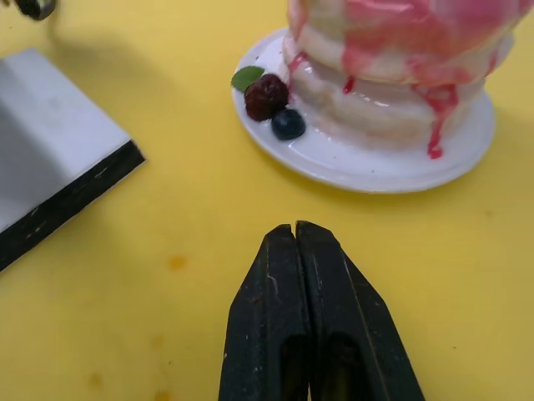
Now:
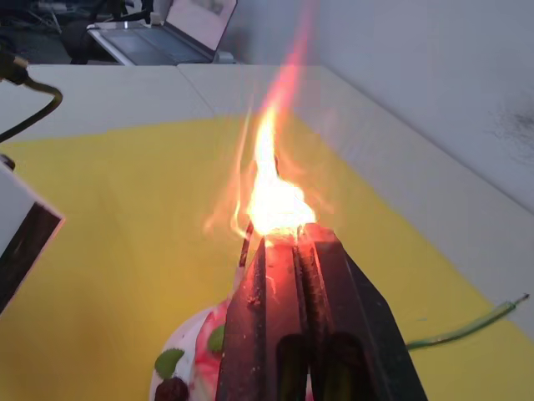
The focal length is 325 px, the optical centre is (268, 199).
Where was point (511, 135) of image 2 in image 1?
out of view
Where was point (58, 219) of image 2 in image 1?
moved
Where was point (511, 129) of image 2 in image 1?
out of view
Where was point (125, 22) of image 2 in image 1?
out of view
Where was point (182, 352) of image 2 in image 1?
[261, 69]
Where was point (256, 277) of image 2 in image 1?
on the gripper
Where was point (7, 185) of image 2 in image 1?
moved
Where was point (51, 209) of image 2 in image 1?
moved
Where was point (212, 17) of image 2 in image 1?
out of view
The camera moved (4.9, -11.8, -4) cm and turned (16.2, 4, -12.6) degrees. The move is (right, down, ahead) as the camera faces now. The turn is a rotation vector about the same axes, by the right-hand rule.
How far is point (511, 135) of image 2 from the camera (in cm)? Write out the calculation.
Same point in image 1: out of view, so can't triangulate
Estimated depth ~ 51.5 cm
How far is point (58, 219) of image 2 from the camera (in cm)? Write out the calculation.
Same point in image 1: it moved, so can't triangulate
Estimated depth ~ 11.5 cm
